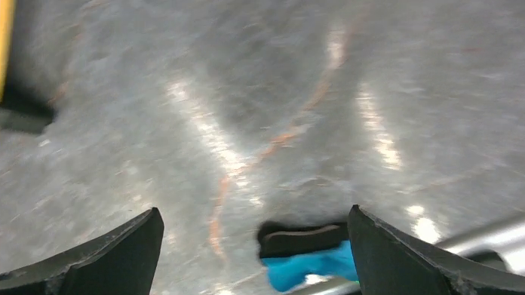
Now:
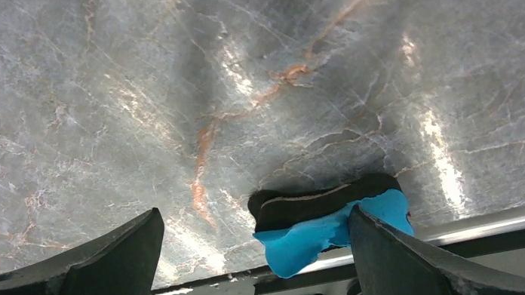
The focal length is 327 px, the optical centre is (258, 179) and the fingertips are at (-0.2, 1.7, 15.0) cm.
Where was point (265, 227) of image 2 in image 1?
[269, 255]
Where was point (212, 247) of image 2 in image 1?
[220, 283]
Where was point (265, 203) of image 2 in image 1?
[270, 235]
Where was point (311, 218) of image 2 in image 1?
[306, 252]
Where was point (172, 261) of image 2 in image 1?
out of view
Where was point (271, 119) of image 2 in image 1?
[269, 169]
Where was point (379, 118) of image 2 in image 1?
[341, 168]
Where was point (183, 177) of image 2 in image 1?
[205, 215]
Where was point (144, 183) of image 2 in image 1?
[174, 221]
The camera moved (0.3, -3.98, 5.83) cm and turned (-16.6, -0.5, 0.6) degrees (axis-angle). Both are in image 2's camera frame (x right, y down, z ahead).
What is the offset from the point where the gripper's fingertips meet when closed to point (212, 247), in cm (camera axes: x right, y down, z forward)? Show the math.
Match in image 1: (220, 283)
Lens distortion: small
Without the rotation = (220, 283) rotated by (16.6, 0.5, -0.6) degrees = (225, 185)
Parallax in y = 185 − 247 = -62 px
Pixels from centre = 185 − 179 = 6 px
Depth = (focal length × move down − pixels from centre × move ahead) ÷ parallax = (327 × (-3.98) − 6 × 5.83) ÷ (-62) = (-1301.46 − 34.98) ÷ (-62) = -1336.44 ÷ (-62) = 21.6 cm
Right of the camera = (x − centre x) × depth ÷ focal length = (212 − 258) × 21.6 ÷ 327 = -3.0 cm
Down from the camera = (y − centre y) × depth ÷ focal length = (247 − 179) × 21.6 ÷ 327 = 4.5 cm
Offset = (right, down, depth) − fingertips = (-3.0, 4.5, 21.6) − (-0.2, 1.7, 15.0) = (-2.8, 2.8, 6.6) cm
Is that point where the fingertips would close? no
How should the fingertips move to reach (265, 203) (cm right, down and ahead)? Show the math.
Match in image 1: (270, 235)
Lens distortion: small
Without the rotation = (270, 235) rotated by (16.6, 0.5, -0.6) degrees = (273, 139)
Parallax in y = 139 − 203 = -64 px
Pixels from centre = 139 − 179 = -40 px
Depth = (focal length × move down − pixels from centre × move ahead) ÷ parallax = (327 × (-3.98) − (-40) × 5.83) ÷ (-64) = (-1301.46 − (-233.2)) ÷ (-64) = -1068.26 ÷ (-64) = 16.7 cm
Right of the camera = (x − centre x) × depth ÷ focal length = (265 − 258) × 16.7 ÷ 327 = 0.4 cm
Down from the camera = (y − centre y) × depth ÷ focal length = (203 − 179) × 16.7 ÷ 327 = 1.2 cm
Offset = (right, down, depth) − fingertips = (0.4, 1.2, 16.7) − (-0.2, 1.7, 15.0) = (0.6, -0.5, 1.7) cm
Is that point where the fingertips would close? maybe
